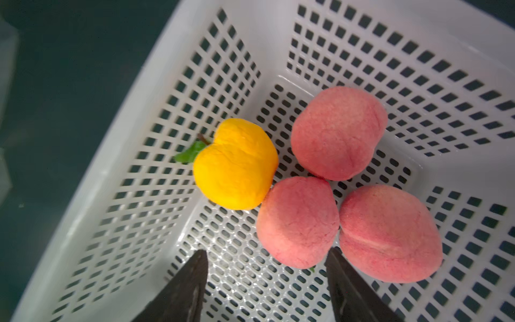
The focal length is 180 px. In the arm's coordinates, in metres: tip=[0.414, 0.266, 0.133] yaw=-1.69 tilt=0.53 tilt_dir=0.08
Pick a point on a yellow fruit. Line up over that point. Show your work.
Yellow fruit: pixel (235, 164)
Spot straight below the gripper: (268, 233)
Error right in the image ≈ -0.025 m
Error up in the image ≈ 0.048 m
Image right, in the arm's axes = (cos(yaw), sin(yaw)) = (cos(-1.69), sin(-1.69)) = (-0.119, -0.993)
Image up, in the arm's axes = (-sin(yaw), cos(yaw)) = (0.993, -0.119)
Move = error right · image right + error up · image up = -0.025 · (-0.119, -0.993) + 0.048 · (0.993, -0.119) = (0.051, 0.019) m
Goal = tip + move = (0.414, 0.266) + (0.051, 0.019) = (0.465, 0.285) m
Distance to move = √(0.051² + 0.019²) = 0.054 m
Lined up to begin with (within 0.02 m)? 0.054 ≥ 0.02, so no
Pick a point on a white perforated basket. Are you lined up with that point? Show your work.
White perforated basket: pixel (117, 179)
Spot straight below the gripper: (268, 233)
Error right in the image ≈ -0.099 m
Error up in the image ≈ 0.038 m
Image right, in the arm's axes = (cos(yaw), sin(yaw)) = (cos(-1.69), sin(-1.69)) = (-0.119, -0.993)
Image up, in the arm's axes = (-sin(yaw), cos(yaw)) = (0.993, -0.119)
Move = error right · image right + error up · image up = -0.099 · (-0.119, -0.993) + 0.038 · (0.993, -0.119) = (0.050, 0.094) m
Goal = tip + move = (0.414, 0.266) + (0.050, 0.094) = (0.464, 0.360) m
Distance to move = √(0.050² + 0.094²) = 0.106 m
Lined up (within 0.02 m)? 0.106 ≥ 0.02, so no
